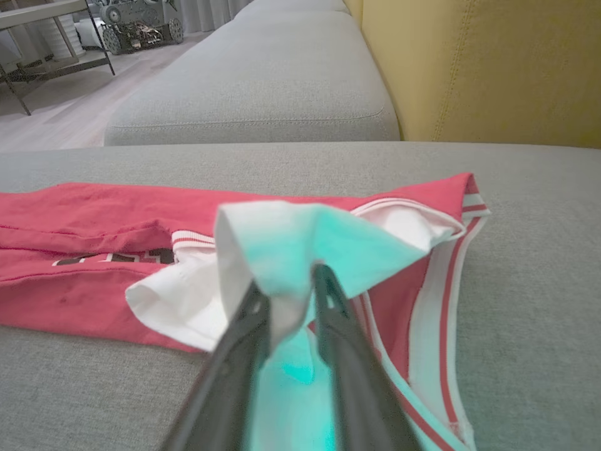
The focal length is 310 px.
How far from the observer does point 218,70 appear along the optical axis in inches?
26.11

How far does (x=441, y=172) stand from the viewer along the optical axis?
0.298m

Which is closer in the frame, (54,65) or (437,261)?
(437,261)

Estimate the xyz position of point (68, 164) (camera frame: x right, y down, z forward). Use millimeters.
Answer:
(-280, -74, 364)

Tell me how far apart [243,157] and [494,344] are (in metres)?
0.284

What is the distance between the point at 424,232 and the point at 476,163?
0.729ft

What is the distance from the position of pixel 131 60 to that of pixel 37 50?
956 mm

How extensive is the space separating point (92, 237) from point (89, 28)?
365.9cm

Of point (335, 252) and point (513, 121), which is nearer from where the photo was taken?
point (335, 252)

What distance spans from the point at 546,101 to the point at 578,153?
124 mm

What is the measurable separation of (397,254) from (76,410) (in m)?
0.176

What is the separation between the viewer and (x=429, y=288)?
185 mm

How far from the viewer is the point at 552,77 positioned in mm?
412

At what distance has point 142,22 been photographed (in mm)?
2770

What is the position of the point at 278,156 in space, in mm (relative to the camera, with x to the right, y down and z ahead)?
(-25, -75, 343)

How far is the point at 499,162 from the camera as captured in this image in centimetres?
31.7

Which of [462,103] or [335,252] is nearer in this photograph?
[335,252]

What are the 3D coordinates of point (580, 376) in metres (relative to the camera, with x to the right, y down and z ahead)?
(0.141, 0.075, 0.148)

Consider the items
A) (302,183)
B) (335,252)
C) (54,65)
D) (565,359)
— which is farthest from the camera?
(54,65)

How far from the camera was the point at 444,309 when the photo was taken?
17.4cm

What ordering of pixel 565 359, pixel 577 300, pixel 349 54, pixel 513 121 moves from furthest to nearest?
pixel 349 54 → pixel 513 121 → pixel 577 300 → pixel 565 359

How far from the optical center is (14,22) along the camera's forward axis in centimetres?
150.8

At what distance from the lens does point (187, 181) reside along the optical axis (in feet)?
0.981
